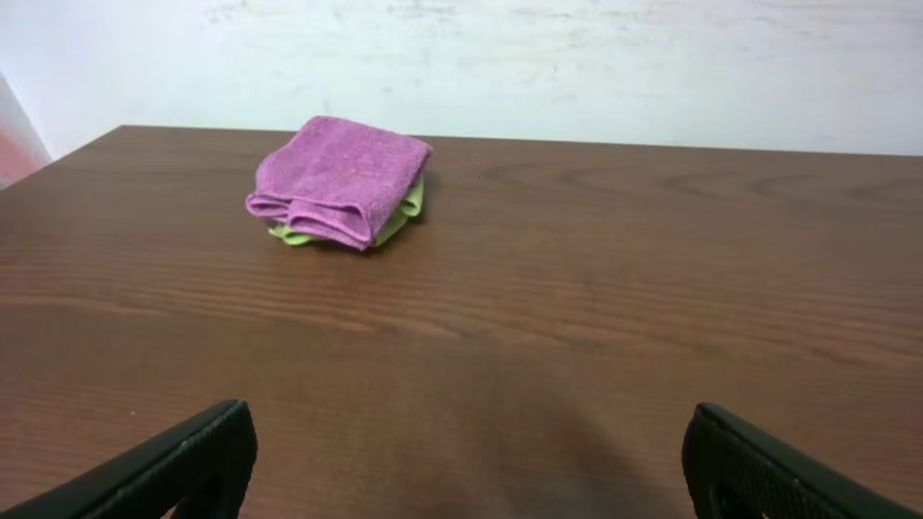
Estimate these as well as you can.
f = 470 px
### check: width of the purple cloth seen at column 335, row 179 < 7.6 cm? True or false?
false

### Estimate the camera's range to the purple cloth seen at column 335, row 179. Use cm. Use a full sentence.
The purple cloth seen at column 335, row 179 sits 39.5 cm from the camera.

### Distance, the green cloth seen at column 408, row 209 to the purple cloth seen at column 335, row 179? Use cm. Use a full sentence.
As the crow flies, the green cloth seen at column 408, row 209 to the purple cloth seen at column 335, row 179 is 6.7 cm.

